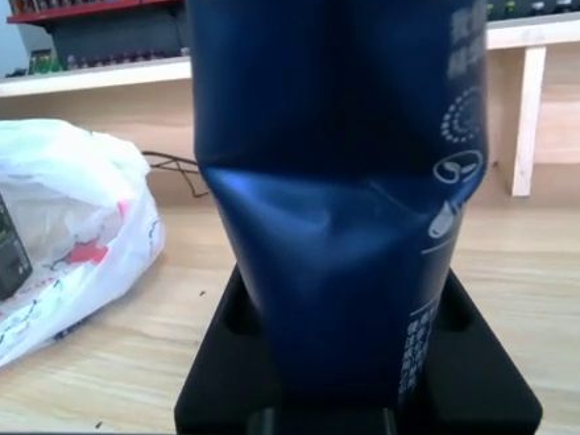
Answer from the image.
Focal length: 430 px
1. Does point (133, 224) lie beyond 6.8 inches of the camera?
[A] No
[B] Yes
B
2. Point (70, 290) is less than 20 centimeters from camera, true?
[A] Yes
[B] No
B
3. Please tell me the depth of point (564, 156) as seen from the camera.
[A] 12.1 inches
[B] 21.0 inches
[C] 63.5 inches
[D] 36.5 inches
B
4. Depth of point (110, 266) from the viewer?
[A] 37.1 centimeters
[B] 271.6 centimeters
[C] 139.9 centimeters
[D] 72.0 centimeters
A
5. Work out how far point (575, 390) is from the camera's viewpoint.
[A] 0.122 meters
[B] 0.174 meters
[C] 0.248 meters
C
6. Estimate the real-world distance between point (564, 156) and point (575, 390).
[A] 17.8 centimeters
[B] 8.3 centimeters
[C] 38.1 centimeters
C
